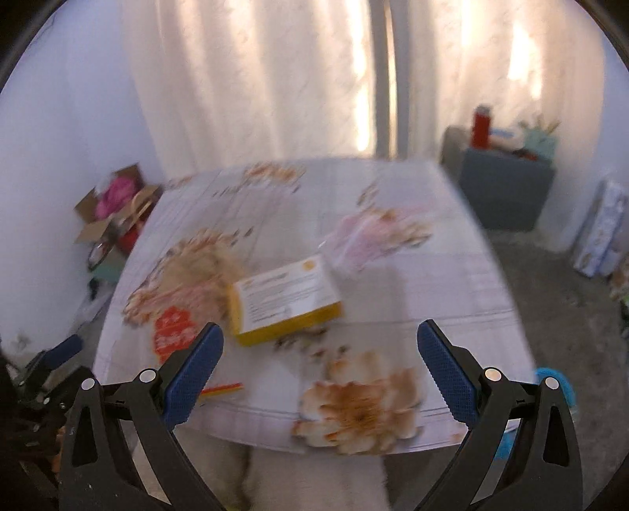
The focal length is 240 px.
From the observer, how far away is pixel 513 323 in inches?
8.07

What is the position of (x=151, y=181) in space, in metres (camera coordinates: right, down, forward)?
(-0.912, -0.417, 1.020)

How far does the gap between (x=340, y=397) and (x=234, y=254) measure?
0.243 metres

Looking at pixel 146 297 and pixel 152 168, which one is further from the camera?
pixel 152 168

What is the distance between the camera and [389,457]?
14.3 cm

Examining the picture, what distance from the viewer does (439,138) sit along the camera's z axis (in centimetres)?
94.9

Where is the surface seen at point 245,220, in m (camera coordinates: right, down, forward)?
(-0.128, -0.064, 0.392)

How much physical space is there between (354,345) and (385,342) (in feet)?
0.101

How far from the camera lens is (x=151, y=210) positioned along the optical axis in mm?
1004

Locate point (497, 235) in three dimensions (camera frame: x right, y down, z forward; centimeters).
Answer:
(84.7, -10.9, 93.5)

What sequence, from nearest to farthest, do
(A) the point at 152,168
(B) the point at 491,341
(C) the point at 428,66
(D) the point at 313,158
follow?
(B) the point at 491,341, (D) the point at 313,158, (C) the point at 428,66, (A) the point at 152,168

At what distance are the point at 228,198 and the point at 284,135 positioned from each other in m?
0.739

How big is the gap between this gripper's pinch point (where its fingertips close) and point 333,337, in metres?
0.114

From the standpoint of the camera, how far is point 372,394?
0.186 metres

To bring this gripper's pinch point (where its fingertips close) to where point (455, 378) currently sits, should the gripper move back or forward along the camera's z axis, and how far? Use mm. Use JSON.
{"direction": "back", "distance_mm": 59}

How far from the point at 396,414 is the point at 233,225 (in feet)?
1.176

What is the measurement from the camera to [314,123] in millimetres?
978

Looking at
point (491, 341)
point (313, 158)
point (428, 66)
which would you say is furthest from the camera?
point (428, 66)

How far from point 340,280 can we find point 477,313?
16.7cm

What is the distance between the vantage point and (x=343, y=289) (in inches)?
10.80

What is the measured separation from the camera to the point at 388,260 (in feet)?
0.974

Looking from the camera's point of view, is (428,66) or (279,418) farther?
(428,66)

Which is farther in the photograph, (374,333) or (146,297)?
(146,297)

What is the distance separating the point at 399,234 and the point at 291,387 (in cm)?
24.3

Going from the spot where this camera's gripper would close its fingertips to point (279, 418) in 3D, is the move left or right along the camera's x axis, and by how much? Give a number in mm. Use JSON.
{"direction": "left", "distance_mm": 38}

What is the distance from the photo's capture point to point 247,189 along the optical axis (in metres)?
0.470

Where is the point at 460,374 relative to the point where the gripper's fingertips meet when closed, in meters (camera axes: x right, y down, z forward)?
(0.048, 0.005, -0.062)
